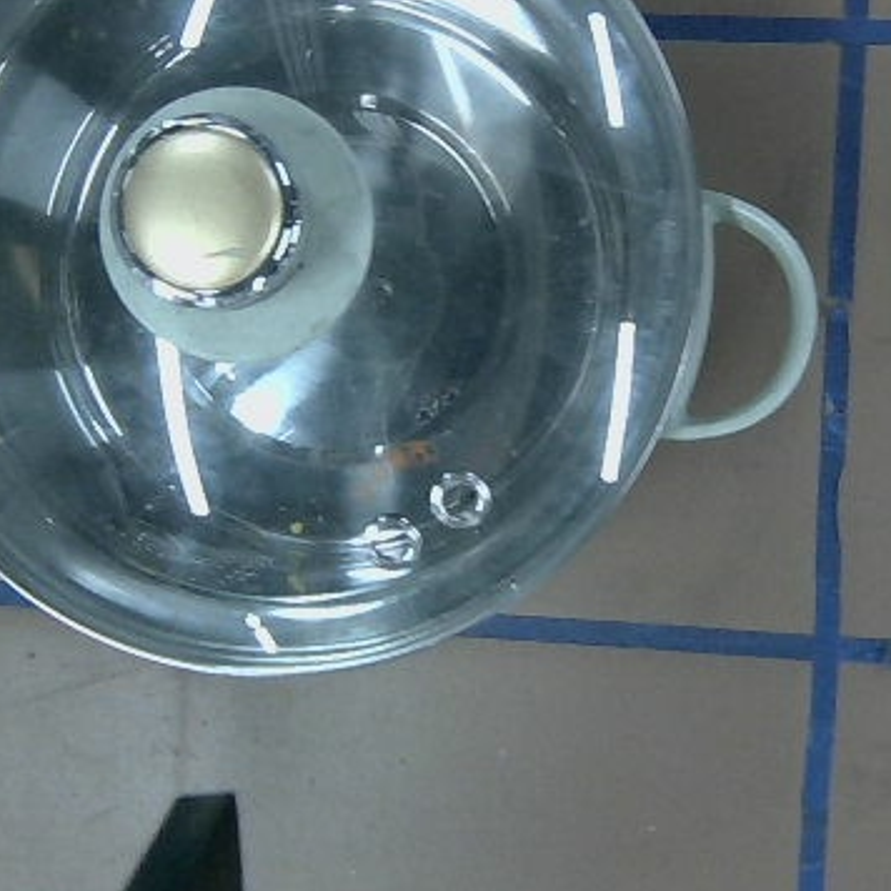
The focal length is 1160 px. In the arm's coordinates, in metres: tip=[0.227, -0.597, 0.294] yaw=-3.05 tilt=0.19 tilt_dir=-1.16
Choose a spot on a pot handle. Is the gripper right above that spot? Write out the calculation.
Pot handle: pixel (727, 211)
Where the gripper would land: (581, 589)
Error right in the image ≈ 0.045 m
Error up in the image ≈ 0.121 m
Image right, in the arm's axes = (cos(yaw), sin(yaw)) = (cos(-3.05), sin(-3.05)) = (-0.996, -0.091)
Image up, in the arm's axes = (-sin(yaw), cos(yaw)) = (0.091, -0.996)
Move = error right * image right + error up * image up = 0.045 * (-0.996, -0.091) + 0.121 * (0.091, -0.996) = (-0.034, -0.125) m
New position = tip + move = (0.227, -0.597) + (-0.034, -0.125) = (0.193, -0.722) m
Distance to move = sqrt((-0.034)^2 + (-0.125)^2) = 0.130 m
Lined up (within 0.02 m)? 0.130 >= 0.02, so no
